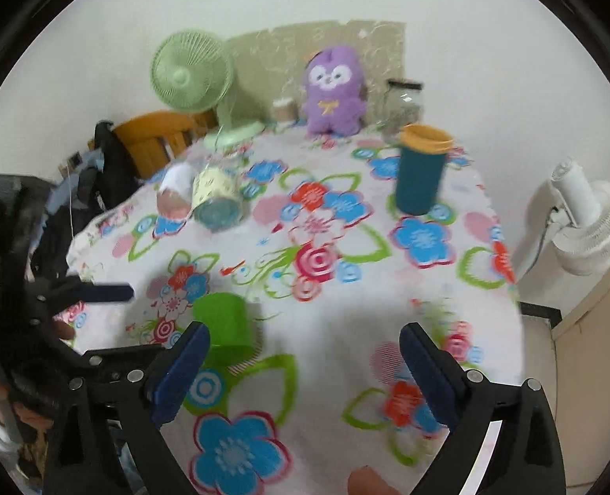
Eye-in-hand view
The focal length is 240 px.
Operator: Compare the spot at pixel 208,391 with the spot at pixel 386,139: which one is closer to the camera? Use a full sentence.
Robot: Of the spot at pixel 208,391 and the spot at pixel 386,139, the one in front from the camera's view is the spot at pixel 208,391.
Operator: I'm trying to figure out if the spot at pixel 291,399 or the spot at pixel 334,312 is closer to the camera. Which? Use a full sentence.
Robot: Of the spot at pixel 291,399 and the spot at pixel 334,312, nearest the camera position is the spot at pixel 291,399.
Operator: In the actual world, the spot at pixel 291,399 is how far from the spot at pixel 395,350 in inches? Use a full sentence.
Robot: A straight line from the spot at pixel 291,399 to the spot at pixel 395,350 would be 3.7 in long.
Operator: What's the depth to the spot at pixel 395,350 in inches? Use a full sentence.
Robot: In this image, the depth of the spot at pixel 395,350 is roughly 7.1 in.
Operator: What's nearer the camera in this picture, the spot at pixel 413,174 or the spot at pixel 465,331? Use a full sentence.
Robot: Of the spot at pixel 465,331 and the spot at pixel 413,174, the one nearer the lens is the spot at pixel 465,331.
